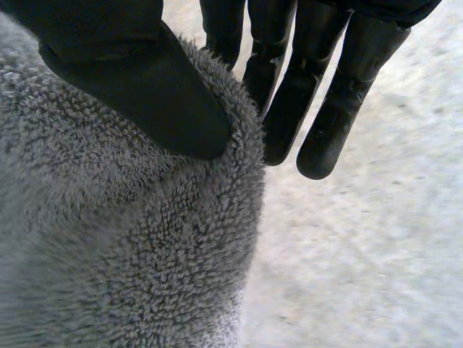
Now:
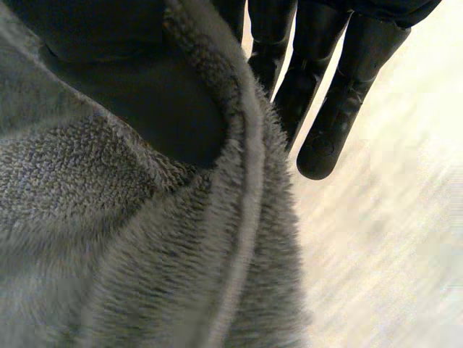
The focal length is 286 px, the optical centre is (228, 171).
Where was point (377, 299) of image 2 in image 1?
[275, 205]
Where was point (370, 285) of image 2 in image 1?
[272, 194]
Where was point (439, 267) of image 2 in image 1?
[330, 182]
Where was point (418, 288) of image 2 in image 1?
[309, 198]
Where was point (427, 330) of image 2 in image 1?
[308, 231]
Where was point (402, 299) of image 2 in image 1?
[295, 206]
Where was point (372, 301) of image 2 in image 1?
[271, 207]
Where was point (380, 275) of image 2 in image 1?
[282, 186]
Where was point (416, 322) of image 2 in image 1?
[301, 226]
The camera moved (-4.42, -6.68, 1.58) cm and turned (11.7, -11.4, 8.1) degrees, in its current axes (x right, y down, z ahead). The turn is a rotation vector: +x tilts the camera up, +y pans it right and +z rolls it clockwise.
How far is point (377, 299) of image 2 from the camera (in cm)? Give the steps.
In image 1: (275, 205)
Lens distortion: small
Corrected for the turn = (275, 205) rotated by (-11.7, 11.4, -8.1) degrees = (349, 258)
Parallax in y = 258 - 299 = -41 px
Pixels from centre = 258 - 171 = 87 px
Depth = (focal length × move down - pixels from centre × move ahead) / parallax = (286 × (-6.68) - 87 × 1.58) / (-41) = (-1910.48 - 137.46) / (-41) = -2047.94 / (-41) = 49.9 cm
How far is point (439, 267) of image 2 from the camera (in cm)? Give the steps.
In image 1: (330, 182)
Lens distortion: small
Corrected for the turn = (330, 182) rotated by (-11.7, 11.4, -8.1) degrees = (409, 225)
Parallax in y = 225 - 267 = -42 px
Pixels from centre = 225 - 171 = 54 px
Depth = (focal length × move down - pixels from centre × move ahead) / parallax = (286 × (-6.68) - 54 × 1.58) / (-42) = (-1910.48 - 85.32) / (-42) = -1995.8 / (-42) = 47.5 cm
